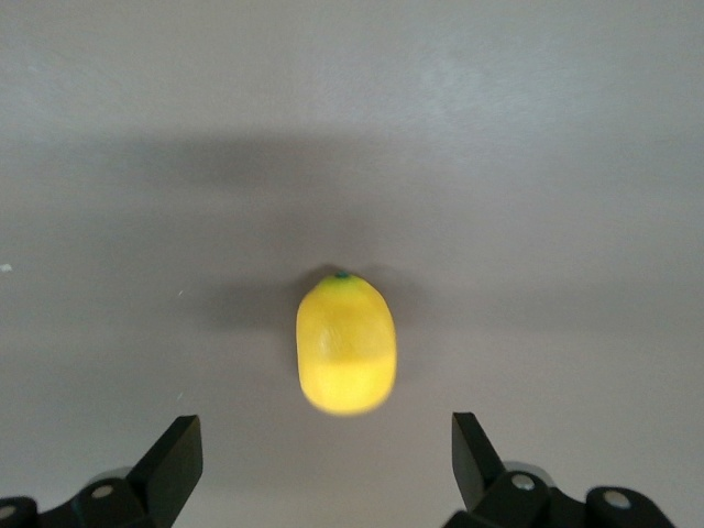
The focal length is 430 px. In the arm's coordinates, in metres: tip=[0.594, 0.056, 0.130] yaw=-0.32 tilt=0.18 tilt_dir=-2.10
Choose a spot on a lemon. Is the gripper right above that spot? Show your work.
Lemon: pixel (345, 334)
Going straight down, the gripper lands at: (338, 336)
Offset right in the picture: about 0.004 m
Offset up in the picture: about 0.000 m
Picture right, in the arm's axes = (cos(yaw), sin(yaw)) = (cos(-0.32), sin(-0.32)) = (0.949, -0.315)
Picture up, in the arm's axes = (-sin(yaw), cos(yaw)) = (0.315, 0.949)
Move = offset right * picture right + offset up * picture up = 0.004 * (0.949, -0.315) + 0.000 * (0.315, 0.949) = (0.004, -0.001) m
Target = tip + move = (0.594, 0.056) + (0.004, -0.001) = (0.598, 0.055) m
Length of the move = sqrt(0.004^2 + (-0.001)^2) = 0.004 m
Lined up (within 0.02 m)? 0.004 < 0.02, so yes
